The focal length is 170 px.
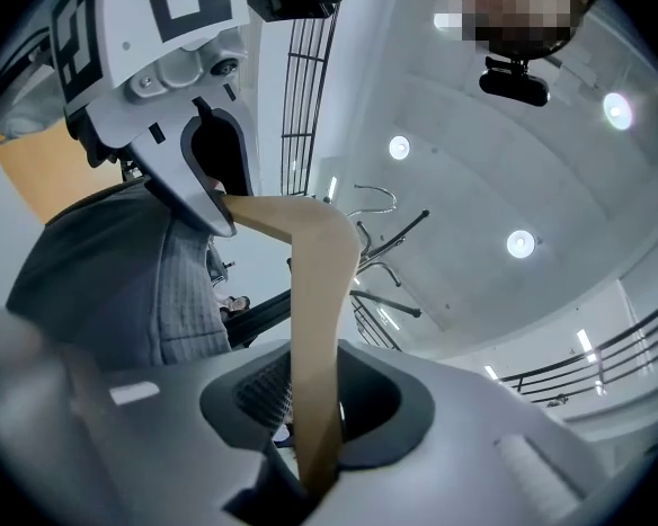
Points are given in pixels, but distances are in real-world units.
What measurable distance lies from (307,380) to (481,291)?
5.647m

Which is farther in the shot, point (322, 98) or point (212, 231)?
point (322, 98)

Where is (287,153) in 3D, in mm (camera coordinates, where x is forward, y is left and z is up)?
(3515, 966, 2574)

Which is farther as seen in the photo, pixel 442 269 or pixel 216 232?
pixel 442 269

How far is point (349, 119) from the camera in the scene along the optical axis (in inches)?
146.78

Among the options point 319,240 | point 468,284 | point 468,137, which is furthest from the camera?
point 468,284

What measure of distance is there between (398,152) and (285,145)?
8.895 ft

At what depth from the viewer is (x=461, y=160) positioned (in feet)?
9.870

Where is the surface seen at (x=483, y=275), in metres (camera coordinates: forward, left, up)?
(3.613, -4.099, -0.363)

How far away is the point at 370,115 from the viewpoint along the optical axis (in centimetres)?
372.0

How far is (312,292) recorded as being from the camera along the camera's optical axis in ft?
0.332

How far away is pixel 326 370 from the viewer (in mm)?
85

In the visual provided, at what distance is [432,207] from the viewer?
161.47 inches

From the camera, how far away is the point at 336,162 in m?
4.796

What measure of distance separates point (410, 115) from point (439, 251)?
378.5 centimetres

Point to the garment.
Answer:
[136,287]

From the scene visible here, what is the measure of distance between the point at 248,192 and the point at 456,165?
487.4 cm

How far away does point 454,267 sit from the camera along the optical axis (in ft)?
14.003
